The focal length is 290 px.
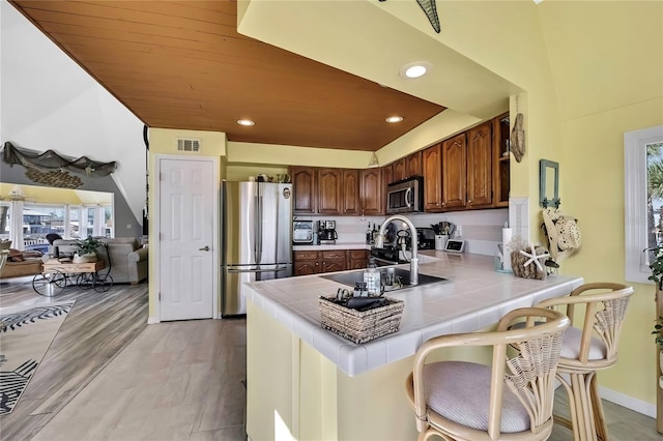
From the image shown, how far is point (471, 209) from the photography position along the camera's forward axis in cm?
271

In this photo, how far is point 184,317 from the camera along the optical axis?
3.73 metres

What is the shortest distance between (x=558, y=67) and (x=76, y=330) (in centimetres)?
547

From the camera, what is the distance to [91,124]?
668cm

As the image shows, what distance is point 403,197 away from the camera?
3.76 meters

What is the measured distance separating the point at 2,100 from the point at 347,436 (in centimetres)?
809

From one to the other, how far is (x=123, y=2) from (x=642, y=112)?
320 cm

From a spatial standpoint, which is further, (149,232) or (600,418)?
(149,232)

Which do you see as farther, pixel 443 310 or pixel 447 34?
pixel 447 34

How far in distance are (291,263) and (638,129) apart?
3.56 meters

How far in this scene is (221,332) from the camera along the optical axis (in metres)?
3.32

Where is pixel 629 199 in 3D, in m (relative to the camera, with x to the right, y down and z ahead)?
(2.06, -0.15, 2.00)

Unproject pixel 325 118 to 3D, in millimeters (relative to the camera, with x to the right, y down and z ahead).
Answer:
(-63, -1123, 3178)

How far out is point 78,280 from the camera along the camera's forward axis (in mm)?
5898

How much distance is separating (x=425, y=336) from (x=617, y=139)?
7.39 feet

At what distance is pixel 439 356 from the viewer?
1.32 metres

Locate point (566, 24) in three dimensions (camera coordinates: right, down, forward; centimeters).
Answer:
(158, -132, 194)

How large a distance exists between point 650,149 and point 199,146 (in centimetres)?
424

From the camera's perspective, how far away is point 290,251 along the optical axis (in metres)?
4.01

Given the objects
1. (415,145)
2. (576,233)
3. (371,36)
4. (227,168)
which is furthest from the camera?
(227,168)

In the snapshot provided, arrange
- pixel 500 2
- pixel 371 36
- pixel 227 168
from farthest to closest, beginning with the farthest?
1. pixel 227 168
2. pixel 500 2
3. pixel 371 36

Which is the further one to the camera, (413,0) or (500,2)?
(500,2)

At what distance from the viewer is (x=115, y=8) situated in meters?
1.54
